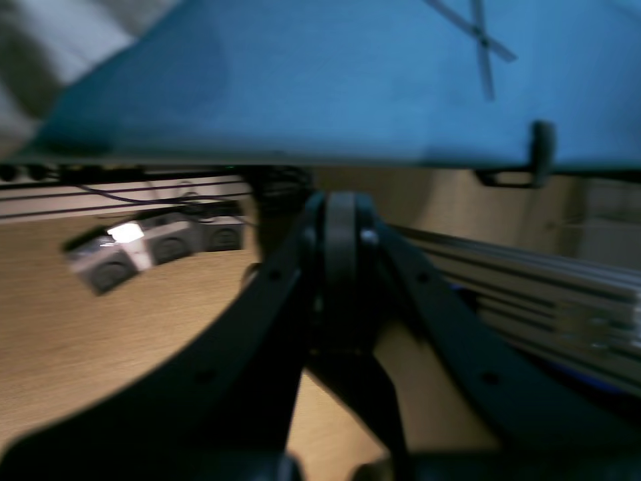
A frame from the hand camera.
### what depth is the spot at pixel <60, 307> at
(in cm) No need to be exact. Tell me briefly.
The depth of the spot at pixel <60, 307> is 79 cm.

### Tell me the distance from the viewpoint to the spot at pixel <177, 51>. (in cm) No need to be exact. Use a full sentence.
The estimated depth of the spot at pixel <177, 51> from the camera is 19 cm.

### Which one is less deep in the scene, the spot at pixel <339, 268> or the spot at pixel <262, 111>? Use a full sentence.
Between the spot at pixel <339, 268> and the spot at pixel <262, 111>, the one that comes first in depth is the spot at pixel <339, 268>.

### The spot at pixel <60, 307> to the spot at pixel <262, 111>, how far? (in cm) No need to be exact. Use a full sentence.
Measured in 3D, the distance from the spot at pixel <60, 307> to the spot at pixel <262, 111> is 80 cm.

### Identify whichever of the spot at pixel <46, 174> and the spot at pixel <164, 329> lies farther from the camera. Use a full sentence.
Measured from the camera, the farther of the spot at pixel <46, 174> and the spot at pixel <164, 329> is the spot at pixel <164, 329>.

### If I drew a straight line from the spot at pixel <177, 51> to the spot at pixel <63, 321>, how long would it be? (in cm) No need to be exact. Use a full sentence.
The estimated distance from the spot at pixel <63, 321> to the spot at pixel <177, 51> is 81 cm.

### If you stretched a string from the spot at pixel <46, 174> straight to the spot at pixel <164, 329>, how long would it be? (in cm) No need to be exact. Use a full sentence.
A string stretched from the spot at pixel <46, 174> to the spot at pixel <164, 329> would measure 41 cm.

